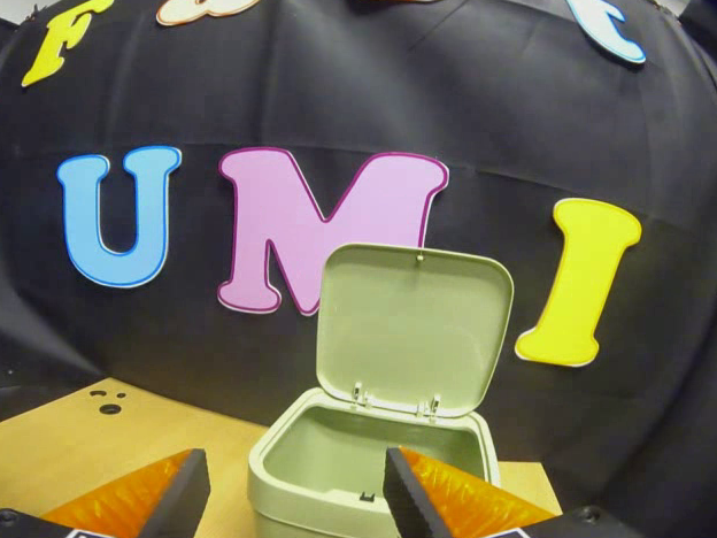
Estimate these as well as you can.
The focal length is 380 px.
what depth is the spot at <198, 89> at
1) 25.8cm
2) 12.7cm
3) 52.3cm
3)
Can you estimate how far the spot at <471, 313> is from the matte green plastic bin seen at <354, 519>?
1) 22.9cm
2) 32.8cm
3) 16.1cm
1)
Say which is nearer to the lens: the spot at <588, 155> or the matte green plastic bin seen at <354, 519>.
1) the spot at <588, 155>
2) the matte green plastic bin seen at <354, 519>
2)
In this picture, how far from the camera is the spot at <87, 330>?
1) 67.7cm
2) 31.9cm
3) 143.7cm
4) 305.1cm
1)
Answer this for the image: the spot at <539, 298> closer to the camera than the spot at <471, 313>?
1) Yes
2) No
2)
Which lies at the greater depth: the spot at <306, 330> or the spot at <47, 337>?
1) the spot at <306, 330>
2) the spot at <47, 337>
2)
Let me check the distance from the spot at <198, 89> to the spot at <588, 155>.
1) 135.9cm
2) 63.5cm
2)
